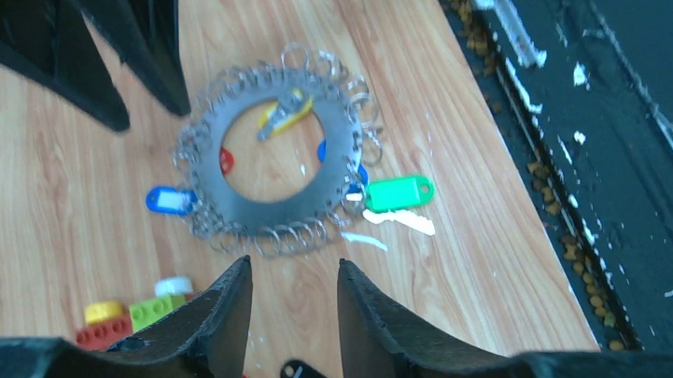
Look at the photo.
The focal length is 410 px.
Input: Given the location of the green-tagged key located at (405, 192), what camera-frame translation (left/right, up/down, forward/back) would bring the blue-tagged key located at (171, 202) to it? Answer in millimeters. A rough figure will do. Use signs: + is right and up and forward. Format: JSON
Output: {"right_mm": 178, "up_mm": 4, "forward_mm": -52}
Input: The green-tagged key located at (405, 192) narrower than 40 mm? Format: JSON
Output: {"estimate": true}
